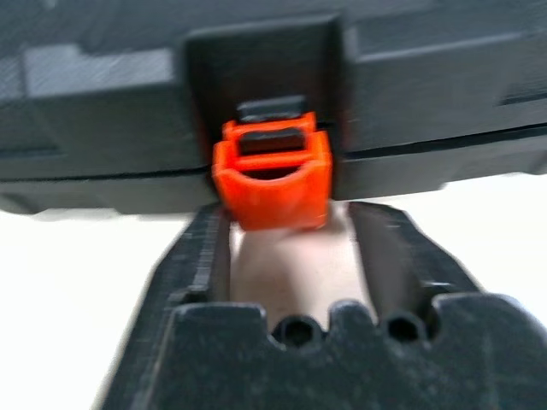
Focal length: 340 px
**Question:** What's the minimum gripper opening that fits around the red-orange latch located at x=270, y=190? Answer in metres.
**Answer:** 0.028 m.

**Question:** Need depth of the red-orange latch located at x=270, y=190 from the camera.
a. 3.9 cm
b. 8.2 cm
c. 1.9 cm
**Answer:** b. 8.2 cm

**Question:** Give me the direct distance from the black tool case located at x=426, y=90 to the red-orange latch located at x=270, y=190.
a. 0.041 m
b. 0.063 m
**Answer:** a. 0.041 m

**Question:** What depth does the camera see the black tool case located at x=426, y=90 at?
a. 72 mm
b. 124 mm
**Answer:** a. 72 mm

